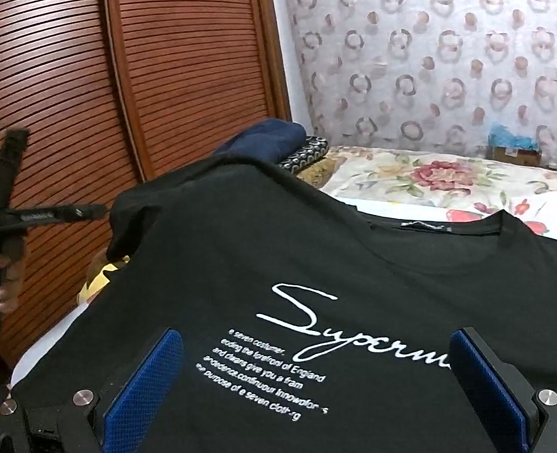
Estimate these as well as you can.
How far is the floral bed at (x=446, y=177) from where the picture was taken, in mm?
1052 mm from the camera.
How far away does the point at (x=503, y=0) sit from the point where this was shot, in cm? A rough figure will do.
About 113 cm from the camera.
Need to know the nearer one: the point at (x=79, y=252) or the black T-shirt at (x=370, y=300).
I'd say the black T-shirt at (x=370, y=300).
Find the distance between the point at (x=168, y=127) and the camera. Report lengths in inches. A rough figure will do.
38 in, roughly.
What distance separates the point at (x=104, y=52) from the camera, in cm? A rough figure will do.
I'd say 73 cm.
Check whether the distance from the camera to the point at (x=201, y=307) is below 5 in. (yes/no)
no
